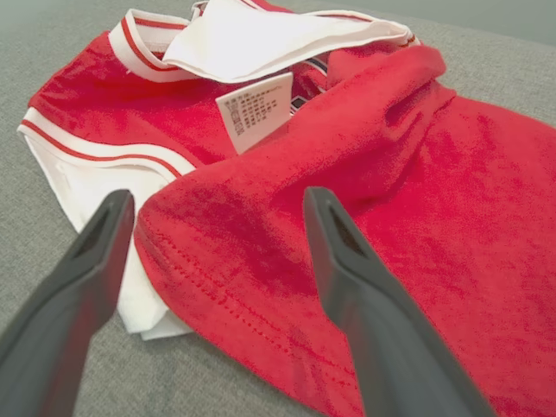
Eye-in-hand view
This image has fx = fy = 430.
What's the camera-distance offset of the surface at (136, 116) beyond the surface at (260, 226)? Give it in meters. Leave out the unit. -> 0.094
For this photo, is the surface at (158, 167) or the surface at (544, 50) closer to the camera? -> surface at (158, 167)
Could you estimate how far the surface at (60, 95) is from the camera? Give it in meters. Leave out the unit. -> 0.221
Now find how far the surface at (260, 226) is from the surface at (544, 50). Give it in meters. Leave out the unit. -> 0.291
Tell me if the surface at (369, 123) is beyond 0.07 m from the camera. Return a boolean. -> true
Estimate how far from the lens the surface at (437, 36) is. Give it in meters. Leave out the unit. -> 0.326
